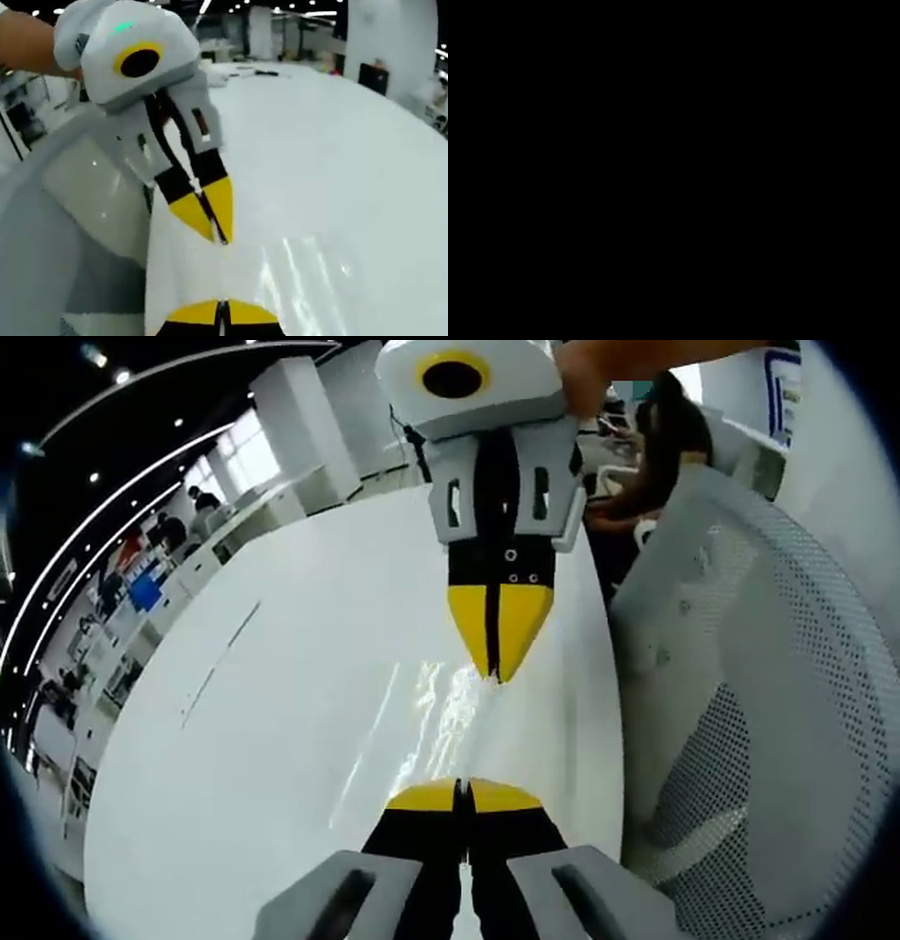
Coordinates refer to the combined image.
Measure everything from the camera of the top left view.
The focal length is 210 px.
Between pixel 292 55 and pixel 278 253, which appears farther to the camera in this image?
pixel 292 55

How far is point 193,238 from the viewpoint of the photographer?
25.7 cm

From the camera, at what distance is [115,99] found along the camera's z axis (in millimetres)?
117

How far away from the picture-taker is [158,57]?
11.0cm

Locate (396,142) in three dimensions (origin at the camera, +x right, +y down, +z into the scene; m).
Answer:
(0.515, -0.096, 0.487)

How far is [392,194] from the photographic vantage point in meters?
0.31

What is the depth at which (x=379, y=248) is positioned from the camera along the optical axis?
0.22m

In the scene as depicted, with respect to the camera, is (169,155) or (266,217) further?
(266,217)

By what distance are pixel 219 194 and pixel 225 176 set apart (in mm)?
14

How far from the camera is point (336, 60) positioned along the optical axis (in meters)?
2.62

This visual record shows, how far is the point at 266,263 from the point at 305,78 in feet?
3.92

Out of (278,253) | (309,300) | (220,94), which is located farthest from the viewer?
(220,94)

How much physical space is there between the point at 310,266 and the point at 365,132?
50.3 cm

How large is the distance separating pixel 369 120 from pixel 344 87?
0.55m

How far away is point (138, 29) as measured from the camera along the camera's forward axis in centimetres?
9.5

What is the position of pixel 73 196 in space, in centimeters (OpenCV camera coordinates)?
(-21.5, 3.4, 25.0)

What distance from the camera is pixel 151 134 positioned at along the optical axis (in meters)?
0.14
